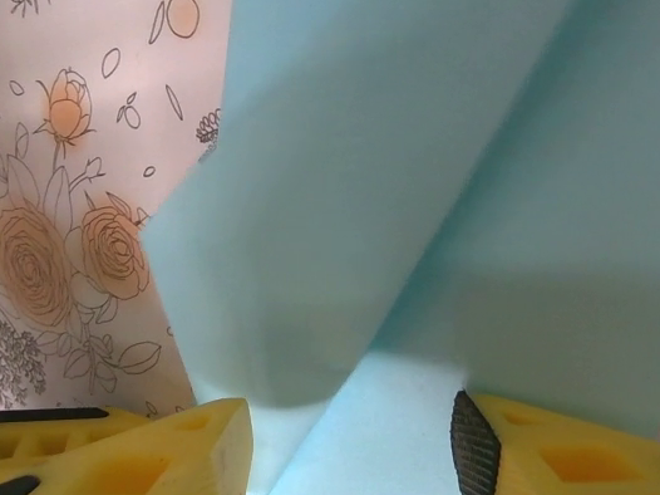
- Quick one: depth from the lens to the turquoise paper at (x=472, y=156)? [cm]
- approximately 8.3 centimetres
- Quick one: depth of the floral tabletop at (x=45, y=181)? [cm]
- approximately 14.2 centimetres
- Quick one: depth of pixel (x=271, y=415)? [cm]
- approximately 12.0 centimetres
